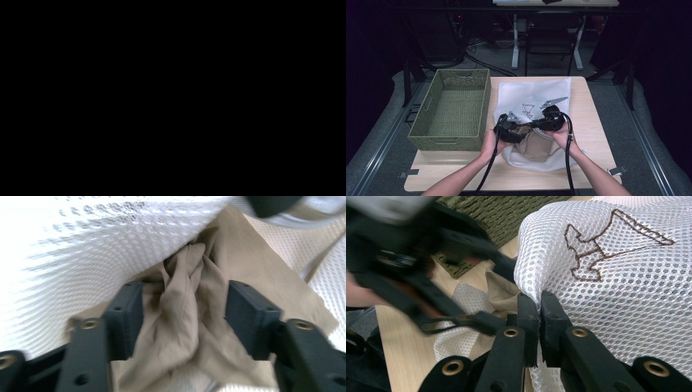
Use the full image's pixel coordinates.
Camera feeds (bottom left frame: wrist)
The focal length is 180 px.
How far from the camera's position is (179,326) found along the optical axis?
0.13m

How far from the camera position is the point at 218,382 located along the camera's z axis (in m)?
0.14

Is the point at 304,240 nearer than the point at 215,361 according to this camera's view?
No

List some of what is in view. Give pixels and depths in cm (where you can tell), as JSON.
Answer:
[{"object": "tan cloth", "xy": [245, 256], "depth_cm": 19.3}, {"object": "raised mesh", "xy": [82, 245]}]

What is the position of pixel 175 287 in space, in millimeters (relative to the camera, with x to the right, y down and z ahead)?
(2, -4, 135)

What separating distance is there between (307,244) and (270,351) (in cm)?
18.4

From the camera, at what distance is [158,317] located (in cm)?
14.3

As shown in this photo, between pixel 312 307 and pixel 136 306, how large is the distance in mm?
179

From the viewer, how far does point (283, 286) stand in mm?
181

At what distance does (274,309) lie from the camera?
0.07m

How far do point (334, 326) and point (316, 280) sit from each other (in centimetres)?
4.8

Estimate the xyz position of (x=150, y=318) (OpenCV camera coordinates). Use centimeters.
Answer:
(-1.7, 2.0, 14.3)

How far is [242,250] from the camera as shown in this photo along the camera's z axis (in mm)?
196

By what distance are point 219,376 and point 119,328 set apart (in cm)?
10.7

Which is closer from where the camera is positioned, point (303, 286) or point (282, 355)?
point (282, 355)

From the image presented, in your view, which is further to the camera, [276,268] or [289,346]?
[276,268]

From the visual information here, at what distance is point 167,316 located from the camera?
0.449 feet

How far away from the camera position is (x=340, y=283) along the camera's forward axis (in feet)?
0.57
